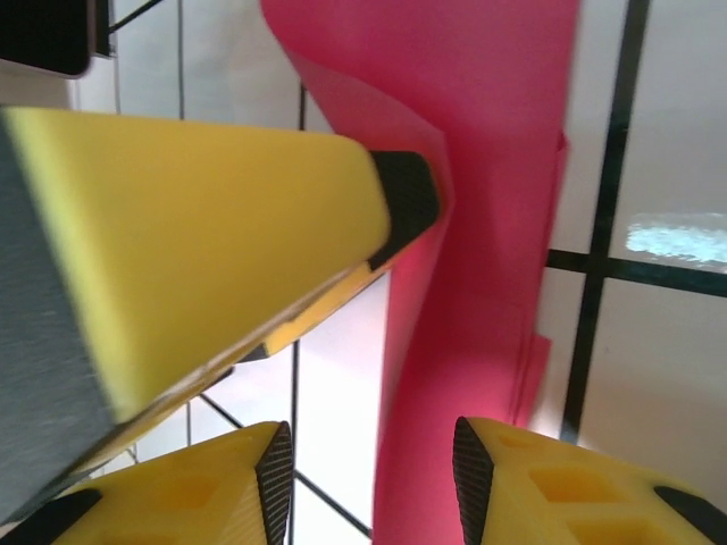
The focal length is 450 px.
Homework: in the wrist camera image, how far above or below the gripper axis is the pink paper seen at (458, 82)?
1) down by 7 cm
2) up by 7 cm
2)
Is the pink paper beyond where the jaws end up after a 3 cm advance along their pointing direction?
1) No
2) Yes
2)
Is the pink paper on the left or right of the gripper as seen in the photo?
1) right
2) left
1)
